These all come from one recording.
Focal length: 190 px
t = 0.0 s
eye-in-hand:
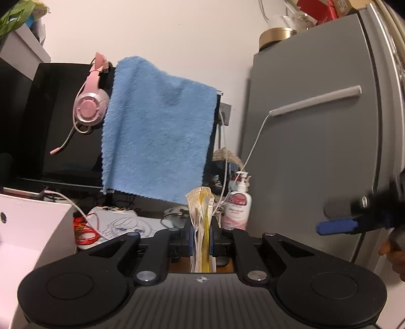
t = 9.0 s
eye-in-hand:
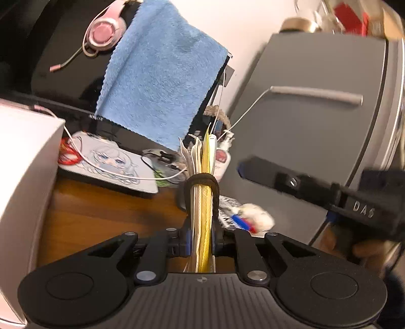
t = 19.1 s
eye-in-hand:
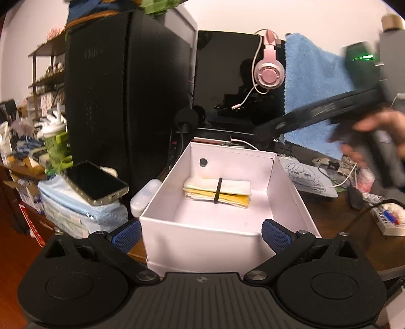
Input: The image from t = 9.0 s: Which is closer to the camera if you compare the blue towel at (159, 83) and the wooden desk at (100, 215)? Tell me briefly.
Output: Closer: the wooden desk
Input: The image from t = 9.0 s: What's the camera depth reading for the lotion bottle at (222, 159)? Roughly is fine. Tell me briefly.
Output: Approximately 53 cm.
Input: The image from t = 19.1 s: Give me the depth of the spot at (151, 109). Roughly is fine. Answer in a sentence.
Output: The depth is 38 cm.
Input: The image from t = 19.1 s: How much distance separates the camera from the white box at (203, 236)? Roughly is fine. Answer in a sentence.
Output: The depth is 19 cm.
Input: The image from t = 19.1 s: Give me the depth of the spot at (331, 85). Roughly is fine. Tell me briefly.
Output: Roughly 46 cm from the viewpoint.
